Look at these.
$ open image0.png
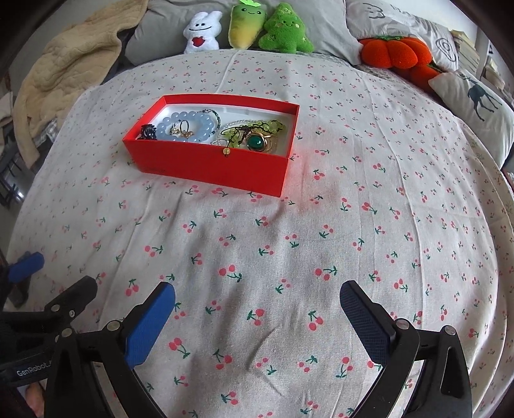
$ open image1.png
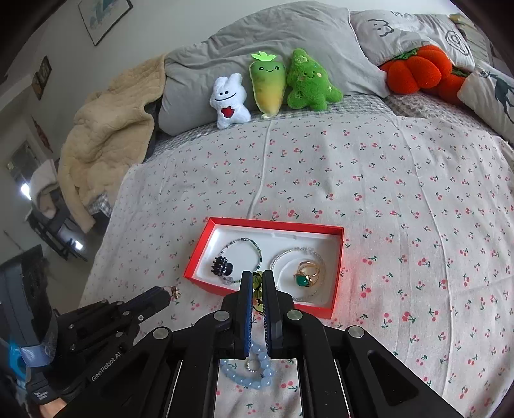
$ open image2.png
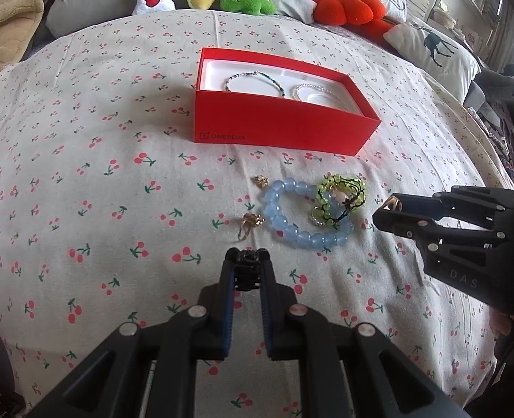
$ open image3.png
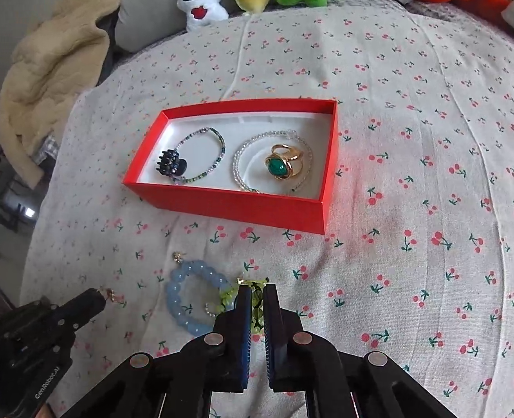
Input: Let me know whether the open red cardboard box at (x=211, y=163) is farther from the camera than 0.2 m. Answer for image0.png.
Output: No.
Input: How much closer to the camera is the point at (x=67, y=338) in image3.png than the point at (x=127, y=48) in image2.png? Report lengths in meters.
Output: 0.131 m.
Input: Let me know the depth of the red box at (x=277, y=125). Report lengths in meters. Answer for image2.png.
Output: 0.185 m.
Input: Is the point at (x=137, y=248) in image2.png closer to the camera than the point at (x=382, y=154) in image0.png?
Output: Yes.
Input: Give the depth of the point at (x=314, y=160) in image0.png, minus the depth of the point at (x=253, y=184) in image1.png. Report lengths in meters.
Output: -0.152 m.
